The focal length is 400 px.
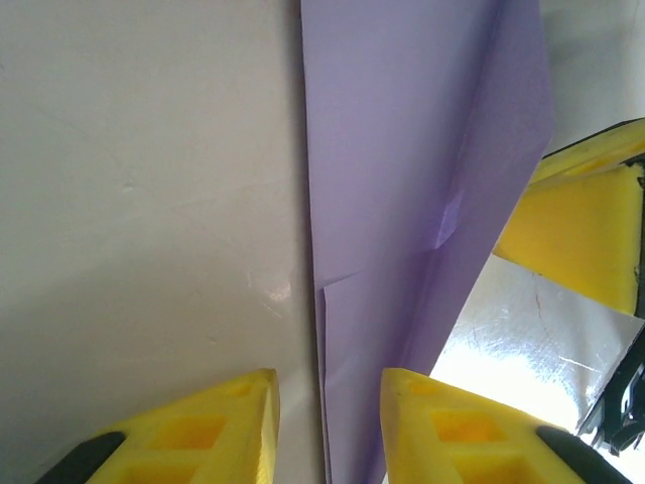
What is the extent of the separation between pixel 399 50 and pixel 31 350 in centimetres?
10.6

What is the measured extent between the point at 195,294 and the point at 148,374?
1.8cm

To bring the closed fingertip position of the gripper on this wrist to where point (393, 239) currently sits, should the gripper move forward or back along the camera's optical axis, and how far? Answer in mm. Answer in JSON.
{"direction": "forward", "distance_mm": 22}

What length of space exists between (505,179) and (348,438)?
90mm

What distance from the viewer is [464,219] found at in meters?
0.12

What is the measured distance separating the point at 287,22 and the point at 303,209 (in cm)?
4.1

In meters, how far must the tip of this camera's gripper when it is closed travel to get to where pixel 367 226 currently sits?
0.04

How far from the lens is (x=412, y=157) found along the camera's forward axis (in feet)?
0.38

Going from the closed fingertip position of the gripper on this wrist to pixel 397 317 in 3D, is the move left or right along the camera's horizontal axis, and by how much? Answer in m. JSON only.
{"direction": "right", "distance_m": 0.021}

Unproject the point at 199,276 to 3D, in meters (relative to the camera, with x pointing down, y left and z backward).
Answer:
(0.007, 0.026, -0.083)

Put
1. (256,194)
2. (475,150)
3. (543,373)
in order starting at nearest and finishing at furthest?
(256,194), (475,150), (543,373)

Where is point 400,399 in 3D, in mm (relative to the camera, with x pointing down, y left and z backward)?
(30, -15, -74)

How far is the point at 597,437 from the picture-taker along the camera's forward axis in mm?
292

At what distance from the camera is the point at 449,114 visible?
0.400 feet

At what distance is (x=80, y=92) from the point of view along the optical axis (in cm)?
6.5

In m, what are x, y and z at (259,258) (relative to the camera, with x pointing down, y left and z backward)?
(0.004, 0.015, -0.091)

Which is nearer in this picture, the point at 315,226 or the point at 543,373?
the point at 315,226

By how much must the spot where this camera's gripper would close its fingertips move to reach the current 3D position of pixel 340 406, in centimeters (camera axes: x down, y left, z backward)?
(1.3, -0.3, -2.0)

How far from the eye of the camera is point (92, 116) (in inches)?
2.61

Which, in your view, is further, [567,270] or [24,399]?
[567,270]

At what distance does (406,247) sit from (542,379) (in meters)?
0.14

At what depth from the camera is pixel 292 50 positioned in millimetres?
88

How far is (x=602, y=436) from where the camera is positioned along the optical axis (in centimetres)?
29.6

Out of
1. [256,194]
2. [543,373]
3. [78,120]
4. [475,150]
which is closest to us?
[78,120]

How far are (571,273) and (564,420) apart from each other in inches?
7.65

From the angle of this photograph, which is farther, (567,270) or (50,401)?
(567,270)

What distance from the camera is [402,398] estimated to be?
2.93 inches
